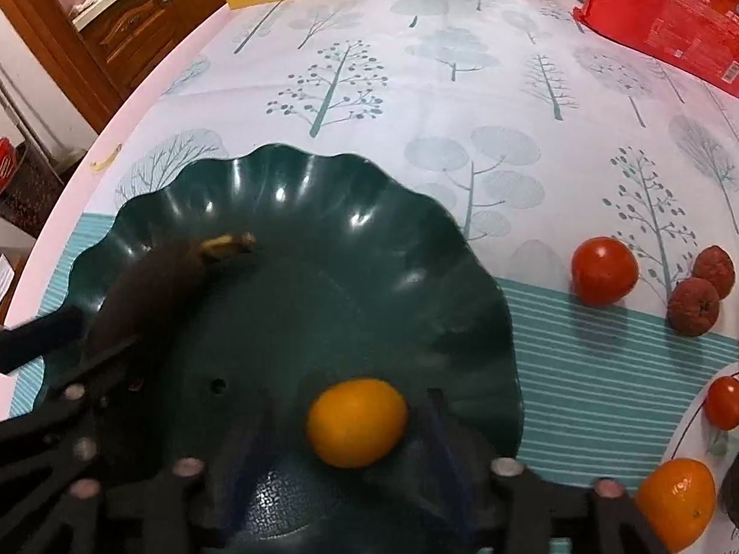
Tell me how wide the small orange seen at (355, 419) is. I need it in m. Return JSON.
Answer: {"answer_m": 0.036}
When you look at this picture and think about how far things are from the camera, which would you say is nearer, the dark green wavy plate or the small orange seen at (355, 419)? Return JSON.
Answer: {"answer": "small orange"}
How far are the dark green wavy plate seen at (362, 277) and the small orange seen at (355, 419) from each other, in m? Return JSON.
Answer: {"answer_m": 0.067}
